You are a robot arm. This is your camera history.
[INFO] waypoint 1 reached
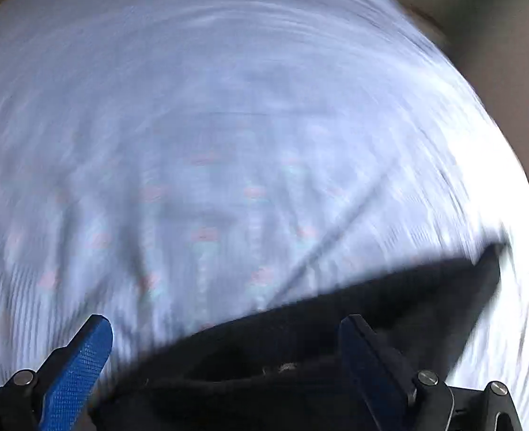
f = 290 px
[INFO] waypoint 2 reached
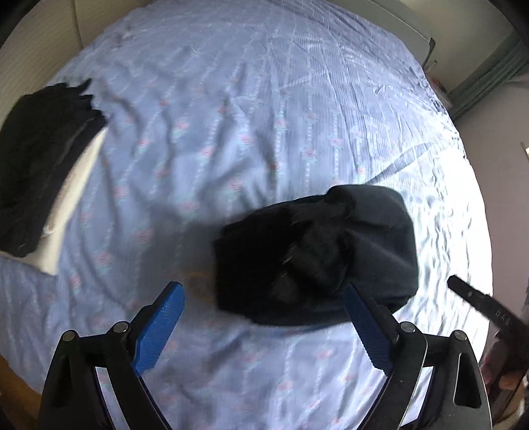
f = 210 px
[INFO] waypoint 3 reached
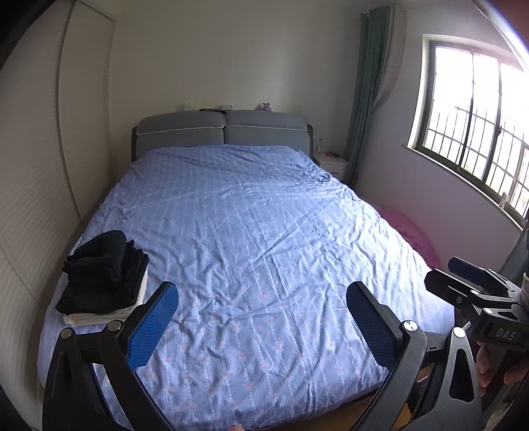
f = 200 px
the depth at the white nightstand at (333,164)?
85.5 inches, roughly.
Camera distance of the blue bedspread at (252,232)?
It's roughly 33.6 inches from the lens.
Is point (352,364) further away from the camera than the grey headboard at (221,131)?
no
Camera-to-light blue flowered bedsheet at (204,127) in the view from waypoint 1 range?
It's roughly 12.7 inches from the lens.
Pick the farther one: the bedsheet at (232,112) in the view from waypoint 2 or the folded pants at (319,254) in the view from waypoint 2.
That's the bedsheet.
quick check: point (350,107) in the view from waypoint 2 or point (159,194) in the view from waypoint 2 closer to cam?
It looks like point (159,194) in the view from waypoint 2 is nearer.
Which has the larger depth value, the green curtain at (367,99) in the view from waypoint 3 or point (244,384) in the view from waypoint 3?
The green curtain at (367,99) in the view from waypoint 3 lies farther out.
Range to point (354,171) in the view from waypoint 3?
About 85.6 inches.
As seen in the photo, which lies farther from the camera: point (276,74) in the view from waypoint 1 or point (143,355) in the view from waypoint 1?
I think point (276,74) in the view from waypoint 1.
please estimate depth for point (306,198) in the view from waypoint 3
Roughly 45.9 inches from the viewpoint.
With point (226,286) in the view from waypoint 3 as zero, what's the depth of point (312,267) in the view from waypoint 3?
The gap is 4.2 inches.
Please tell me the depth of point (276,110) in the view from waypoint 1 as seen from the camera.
14.5 inches, roughly.
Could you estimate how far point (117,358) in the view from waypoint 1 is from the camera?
Roughly 7.7 inches from the viewpoint.
